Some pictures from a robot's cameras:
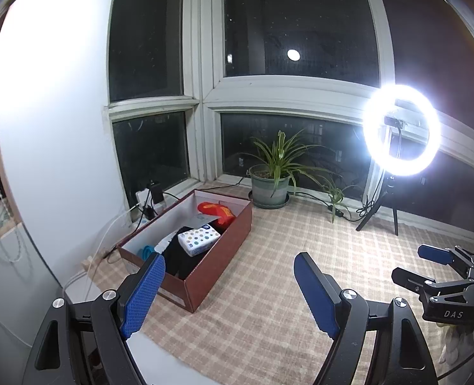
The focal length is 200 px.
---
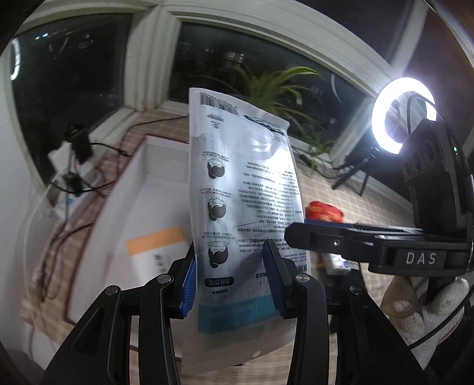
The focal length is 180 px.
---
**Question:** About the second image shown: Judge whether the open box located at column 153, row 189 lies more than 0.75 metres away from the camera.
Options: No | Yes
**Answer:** No

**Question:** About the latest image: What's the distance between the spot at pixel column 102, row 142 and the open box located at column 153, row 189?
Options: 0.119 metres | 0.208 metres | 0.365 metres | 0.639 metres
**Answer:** 0.208 metres

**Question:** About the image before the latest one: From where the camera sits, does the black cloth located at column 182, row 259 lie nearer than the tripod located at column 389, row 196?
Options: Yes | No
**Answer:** Yes

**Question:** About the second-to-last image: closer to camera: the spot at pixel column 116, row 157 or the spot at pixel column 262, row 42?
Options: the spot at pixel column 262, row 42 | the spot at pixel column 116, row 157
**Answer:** the spot at pixel column 116, row 157

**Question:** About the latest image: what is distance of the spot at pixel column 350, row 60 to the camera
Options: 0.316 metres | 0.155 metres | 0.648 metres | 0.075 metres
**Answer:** 0.316 metres

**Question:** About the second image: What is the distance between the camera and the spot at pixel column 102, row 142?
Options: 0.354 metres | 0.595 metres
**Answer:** 0.354 metres

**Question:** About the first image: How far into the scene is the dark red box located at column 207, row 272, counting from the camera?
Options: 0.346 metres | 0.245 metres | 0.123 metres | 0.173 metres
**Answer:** 0.346 metres

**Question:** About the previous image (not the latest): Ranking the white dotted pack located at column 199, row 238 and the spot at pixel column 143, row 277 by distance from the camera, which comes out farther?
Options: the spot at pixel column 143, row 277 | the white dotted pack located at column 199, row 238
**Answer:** the white dotted pack located at column 199, row 238

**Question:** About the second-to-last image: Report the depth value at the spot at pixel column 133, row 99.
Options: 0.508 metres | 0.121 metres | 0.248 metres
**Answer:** 0.508 metres

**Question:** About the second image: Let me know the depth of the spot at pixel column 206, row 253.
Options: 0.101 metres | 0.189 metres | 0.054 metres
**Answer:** 0.101 metres

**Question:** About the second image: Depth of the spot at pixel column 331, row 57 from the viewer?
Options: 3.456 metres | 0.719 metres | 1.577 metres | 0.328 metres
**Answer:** 0.328 metres

